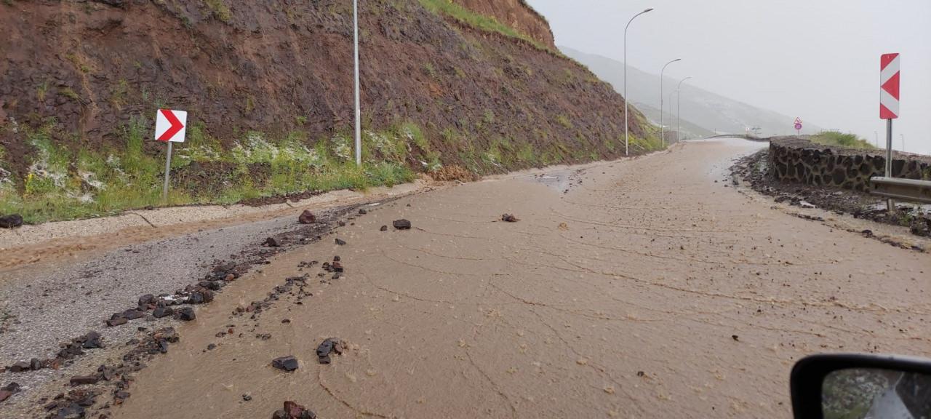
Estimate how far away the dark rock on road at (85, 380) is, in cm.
310.9
